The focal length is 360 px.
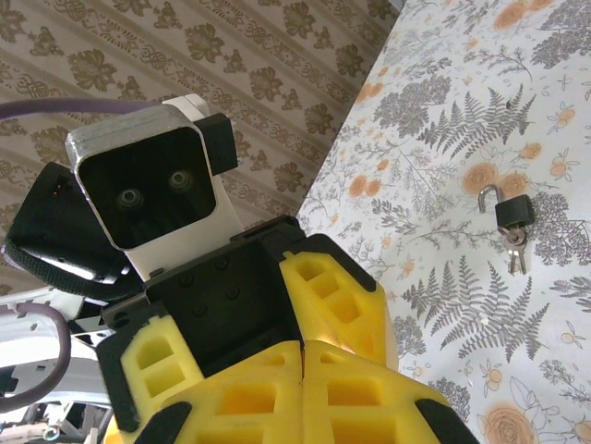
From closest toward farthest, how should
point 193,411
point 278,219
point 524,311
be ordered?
point 193,411 → point 278,219 → point 524,311

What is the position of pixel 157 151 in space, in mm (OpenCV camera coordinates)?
(-50, -25, 127)

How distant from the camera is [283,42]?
0.711 metres

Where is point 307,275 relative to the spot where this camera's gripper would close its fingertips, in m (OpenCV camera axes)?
(0.003, -0.014, 0.054)

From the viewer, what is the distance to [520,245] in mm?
341

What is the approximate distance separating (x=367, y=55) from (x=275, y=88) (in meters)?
0.228

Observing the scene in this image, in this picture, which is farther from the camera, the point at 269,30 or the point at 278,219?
the point at 269,30

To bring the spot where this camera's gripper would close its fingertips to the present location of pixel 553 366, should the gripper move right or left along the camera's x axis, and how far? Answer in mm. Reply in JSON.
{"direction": "right", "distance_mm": 202}

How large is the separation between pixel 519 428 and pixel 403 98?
47.7cm

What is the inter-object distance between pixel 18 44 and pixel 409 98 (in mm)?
616

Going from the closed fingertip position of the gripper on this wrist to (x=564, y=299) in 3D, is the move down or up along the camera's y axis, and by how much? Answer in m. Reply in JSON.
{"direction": "down", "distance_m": 0.029}

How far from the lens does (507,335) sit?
1.050ft

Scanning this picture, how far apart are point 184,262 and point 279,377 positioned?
0.351 ft

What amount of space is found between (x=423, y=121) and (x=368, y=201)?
0.140 meters

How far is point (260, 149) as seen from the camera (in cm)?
75.0

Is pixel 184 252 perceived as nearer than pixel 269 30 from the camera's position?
Yes

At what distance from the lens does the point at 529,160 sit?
36.7 centimetres

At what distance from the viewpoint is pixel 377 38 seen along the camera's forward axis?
78.8 centimetres

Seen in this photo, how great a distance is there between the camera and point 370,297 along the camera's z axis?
12.9 cm

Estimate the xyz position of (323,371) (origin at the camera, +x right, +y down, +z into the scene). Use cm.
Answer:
(0.5, 3.1, 7.4)

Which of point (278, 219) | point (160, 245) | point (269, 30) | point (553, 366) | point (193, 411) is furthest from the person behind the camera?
point (269, 30)

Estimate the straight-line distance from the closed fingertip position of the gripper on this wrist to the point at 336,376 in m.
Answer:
0.022

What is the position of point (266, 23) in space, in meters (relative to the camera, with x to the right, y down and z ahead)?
(-0.061, -0.381, 0.690)

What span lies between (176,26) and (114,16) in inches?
3.87

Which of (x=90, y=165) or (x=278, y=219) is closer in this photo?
(x=90, y=165)

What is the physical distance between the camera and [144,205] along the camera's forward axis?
0.139 meters

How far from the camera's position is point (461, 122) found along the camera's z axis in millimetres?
464
